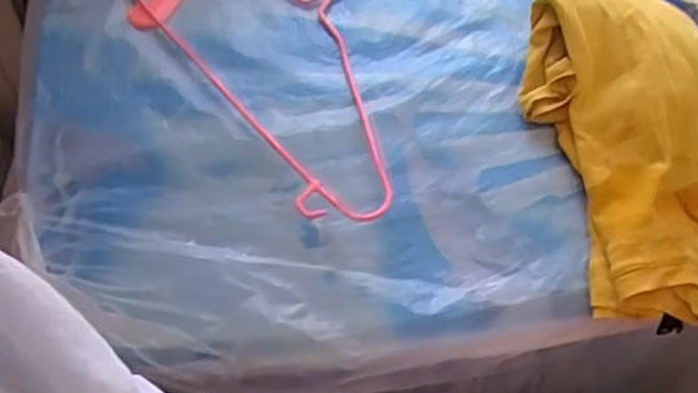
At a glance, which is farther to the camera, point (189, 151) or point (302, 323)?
point (189, 151)

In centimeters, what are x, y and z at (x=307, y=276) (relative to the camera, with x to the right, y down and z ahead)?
(-2.9, 5.7, 50.3)

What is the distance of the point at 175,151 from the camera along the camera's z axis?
1.787 ft

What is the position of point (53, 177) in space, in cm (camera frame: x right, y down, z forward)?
(-22.9, -1.5, 55.4)

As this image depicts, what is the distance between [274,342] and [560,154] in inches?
10.52

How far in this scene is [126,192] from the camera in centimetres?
53.2

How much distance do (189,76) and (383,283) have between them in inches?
9.39

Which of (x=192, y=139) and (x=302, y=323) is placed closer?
(x=302, y=323)

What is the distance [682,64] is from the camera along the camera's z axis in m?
0.524

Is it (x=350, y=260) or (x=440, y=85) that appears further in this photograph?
(x=440, y=85)

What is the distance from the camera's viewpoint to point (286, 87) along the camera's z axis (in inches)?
22.85

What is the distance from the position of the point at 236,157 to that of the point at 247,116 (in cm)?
3.6

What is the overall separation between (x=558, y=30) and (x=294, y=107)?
223 mm

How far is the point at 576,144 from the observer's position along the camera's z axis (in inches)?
21.15

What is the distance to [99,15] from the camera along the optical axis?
60.6cm

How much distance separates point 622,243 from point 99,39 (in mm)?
455

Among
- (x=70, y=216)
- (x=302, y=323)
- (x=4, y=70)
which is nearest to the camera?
(x=302, y=323)

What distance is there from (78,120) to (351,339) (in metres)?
0.295

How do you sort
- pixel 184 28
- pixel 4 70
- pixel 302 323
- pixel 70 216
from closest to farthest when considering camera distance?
pixel 302 323 < pixel 70 216 < pixel 184 28 < pixel 4 70

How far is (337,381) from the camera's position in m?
0.500

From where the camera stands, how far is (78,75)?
599 millimetres

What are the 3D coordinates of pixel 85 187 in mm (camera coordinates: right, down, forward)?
(-199, -7, 541)

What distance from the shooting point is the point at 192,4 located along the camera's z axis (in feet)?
2.068
